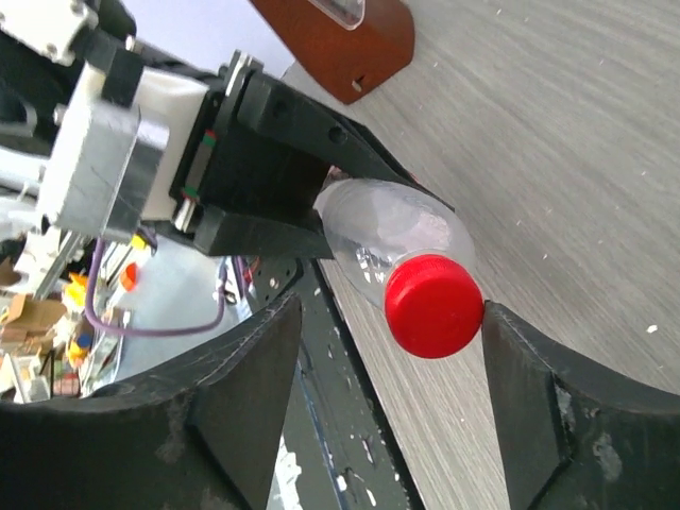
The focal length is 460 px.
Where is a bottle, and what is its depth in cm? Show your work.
Position in the image: (400, 241)
Edges: (362, 292), (458, 218)
Span in the image = sqrt((458 - 362)**2 + (292 - 218)**2) = 121 px
True span ~ 5.1 cm
Distance from the camera = focal length * true span / span in the image = 460 * 5.1 / 121 = 19.4 cm
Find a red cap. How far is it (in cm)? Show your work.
Position in the image: (434, 298)
Edges: (410, 259), (456, 352)
Span in the image = sqrt((456 - 410)**2 + (352 - 259)**2) = 104 px
True span ~ 3.3 cm
Distance from the camera = focal length * true span / span in the image = 460 * 3.3 / 104 = 14.6 cm
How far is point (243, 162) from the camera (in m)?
0.199
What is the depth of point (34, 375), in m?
2.538
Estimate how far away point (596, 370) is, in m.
0.087
